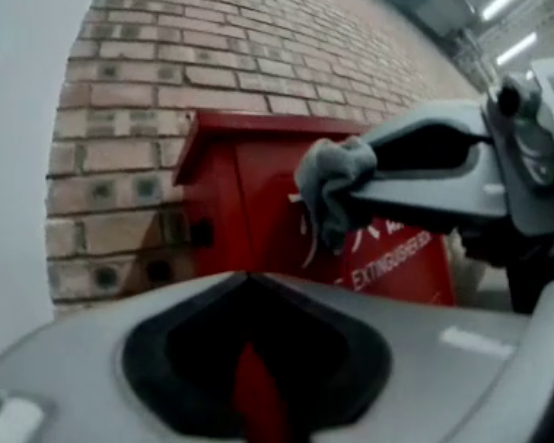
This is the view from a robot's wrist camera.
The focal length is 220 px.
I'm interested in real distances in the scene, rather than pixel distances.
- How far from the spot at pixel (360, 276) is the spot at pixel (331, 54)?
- about 768 mm
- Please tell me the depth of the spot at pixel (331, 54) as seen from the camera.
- about 636 mm
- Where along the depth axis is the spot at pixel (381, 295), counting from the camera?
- about 225 mm
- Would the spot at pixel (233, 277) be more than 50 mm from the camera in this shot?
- yes
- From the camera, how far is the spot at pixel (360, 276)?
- about 212 mm
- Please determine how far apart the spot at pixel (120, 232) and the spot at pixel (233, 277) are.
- about 257 mm
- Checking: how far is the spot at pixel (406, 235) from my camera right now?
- about 267 mm
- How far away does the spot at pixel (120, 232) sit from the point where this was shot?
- about 272 mm
